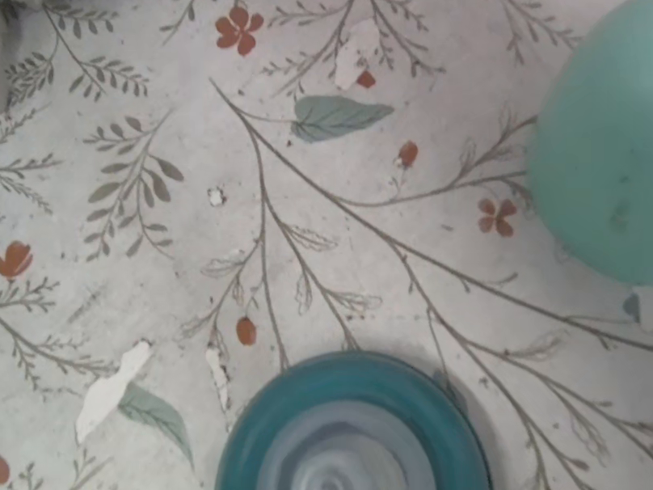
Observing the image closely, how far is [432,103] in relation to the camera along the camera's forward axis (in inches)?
7.06

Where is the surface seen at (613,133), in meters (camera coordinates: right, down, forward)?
(0.066, -0.023, 0.128)

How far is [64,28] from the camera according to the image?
0.209 m

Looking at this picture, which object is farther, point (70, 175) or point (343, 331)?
point (70, 175)

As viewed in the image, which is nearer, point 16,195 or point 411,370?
point 411,370

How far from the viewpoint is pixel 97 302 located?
0.165m

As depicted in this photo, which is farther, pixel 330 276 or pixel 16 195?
pixel 16 195

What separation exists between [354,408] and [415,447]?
16 mm

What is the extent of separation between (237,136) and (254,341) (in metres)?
0.066

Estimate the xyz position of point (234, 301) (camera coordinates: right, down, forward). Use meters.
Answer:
(-0.027, 0.016, 0.160)

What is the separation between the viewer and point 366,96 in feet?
0.602

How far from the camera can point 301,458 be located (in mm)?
113

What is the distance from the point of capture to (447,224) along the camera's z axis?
16.2cm

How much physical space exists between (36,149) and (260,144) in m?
0.078

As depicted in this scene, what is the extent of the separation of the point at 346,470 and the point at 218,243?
0.081 m

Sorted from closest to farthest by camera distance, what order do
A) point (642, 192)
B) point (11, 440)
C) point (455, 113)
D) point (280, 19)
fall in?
point (642, 192) → point (11, 440) → point (455, 113) → point (280, 19)

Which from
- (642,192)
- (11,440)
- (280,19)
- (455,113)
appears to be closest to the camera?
(642,192)

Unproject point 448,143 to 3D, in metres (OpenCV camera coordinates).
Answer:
(0.038, -0.029, 0.173)

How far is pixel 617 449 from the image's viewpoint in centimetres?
13.3

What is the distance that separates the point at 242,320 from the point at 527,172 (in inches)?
3.72

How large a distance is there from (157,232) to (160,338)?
0.033 m

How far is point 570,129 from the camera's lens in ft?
0.452

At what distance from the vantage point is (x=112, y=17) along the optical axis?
0.209m
